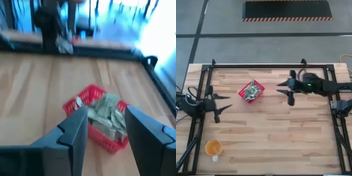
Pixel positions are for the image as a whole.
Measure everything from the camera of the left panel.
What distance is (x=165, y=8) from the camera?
3.821m

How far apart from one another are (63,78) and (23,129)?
0.670ft

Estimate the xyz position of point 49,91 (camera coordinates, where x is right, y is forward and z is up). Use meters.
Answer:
(-0.108, 0.452, -0.009)

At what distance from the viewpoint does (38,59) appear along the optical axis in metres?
0.569

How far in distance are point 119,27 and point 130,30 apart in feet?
0.823

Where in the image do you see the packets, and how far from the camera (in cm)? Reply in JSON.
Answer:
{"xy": [106, 117], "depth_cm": 33.8}

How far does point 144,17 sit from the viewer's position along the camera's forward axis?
13.114 ft

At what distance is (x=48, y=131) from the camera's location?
35.3 cm

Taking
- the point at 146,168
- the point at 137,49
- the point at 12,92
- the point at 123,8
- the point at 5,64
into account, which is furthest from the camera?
the point at 123,8

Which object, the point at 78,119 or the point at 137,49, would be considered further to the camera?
the point at 137,49

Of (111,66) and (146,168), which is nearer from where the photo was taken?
(146,168)

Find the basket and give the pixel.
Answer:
(81, 99)

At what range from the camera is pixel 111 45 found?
27.26 inches

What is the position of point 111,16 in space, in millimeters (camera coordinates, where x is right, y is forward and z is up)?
(553, 3731, 1684)

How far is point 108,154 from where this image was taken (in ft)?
1.077

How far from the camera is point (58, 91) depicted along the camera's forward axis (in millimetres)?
455

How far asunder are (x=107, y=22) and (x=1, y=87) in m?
3.353

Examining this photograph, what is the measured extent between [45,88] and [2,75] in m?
0.137

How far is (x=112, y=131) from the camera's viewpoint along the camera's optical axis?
0.308 metres
